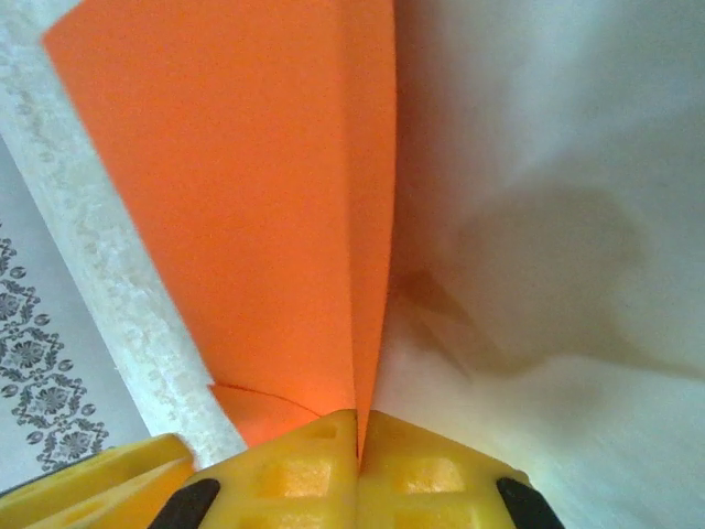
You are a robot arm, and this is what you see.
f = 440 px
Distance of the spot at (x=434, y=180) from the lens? 6.4 centimeters
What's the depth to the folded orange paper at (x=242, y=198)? 9.8 centimeters
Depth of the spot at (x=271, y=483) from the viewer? 7.1 centimeters
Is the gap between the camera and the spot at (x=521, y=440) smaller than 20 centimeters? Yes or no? yes
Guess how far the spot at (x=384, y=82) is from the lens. 6.1 centimeters
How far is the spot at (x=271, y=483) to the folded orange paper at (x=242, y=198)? 5.9 centimeters
